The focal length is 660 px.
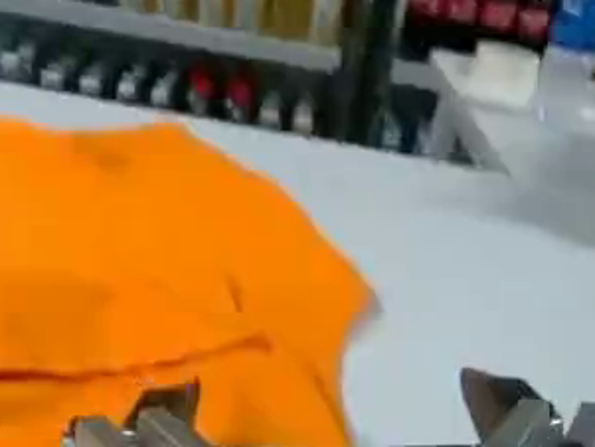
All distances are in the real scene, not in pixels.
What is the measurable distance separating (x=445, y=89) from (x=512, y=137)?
239 mm

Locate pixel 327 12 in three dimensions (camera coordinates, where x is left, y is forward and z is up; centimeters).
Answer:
(-5.7, 125.1, 39.5)

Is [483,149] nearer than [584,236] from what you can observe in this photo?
No

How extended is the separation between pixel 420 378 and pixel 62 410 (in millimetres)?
159

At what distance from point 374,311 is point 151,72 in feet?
3.912

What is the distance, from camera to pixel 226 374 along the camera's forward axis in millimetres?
286

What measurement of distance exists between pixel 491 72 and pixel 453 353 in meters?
0.746

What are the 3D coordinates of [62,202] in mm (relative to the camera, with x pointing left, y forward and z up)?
(141, 399, 12)

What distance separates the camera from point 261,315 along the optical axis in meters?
0.330

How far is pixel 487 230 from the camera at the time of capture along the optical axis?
19.01 inches

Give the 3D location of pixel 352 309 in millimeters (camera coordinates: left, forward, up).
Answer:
(-30, 348, -46)

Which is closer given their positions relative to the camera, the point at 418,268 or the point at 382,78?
the point at 418,268

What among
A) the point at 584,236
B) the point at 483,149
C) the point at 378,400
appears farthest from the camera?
the point at 483,149

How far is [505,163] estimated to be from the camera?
0.643 m

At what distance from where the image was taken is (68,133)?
482mm

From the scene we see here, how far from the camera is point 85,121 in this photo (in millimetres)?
534

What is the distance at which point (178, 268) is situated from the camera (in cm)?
35.5

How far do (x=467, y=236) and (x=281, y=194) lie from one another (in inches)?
5.35

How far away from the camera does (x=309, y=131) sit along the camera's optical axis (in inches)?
52.88

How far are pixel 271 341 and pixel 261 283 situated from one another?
49 millimetres

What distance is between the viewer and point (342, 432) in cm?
26.5

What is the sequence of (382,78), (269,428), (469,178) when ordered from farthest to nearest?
1. (382,78)
2. (469,178)
3. (269,428)
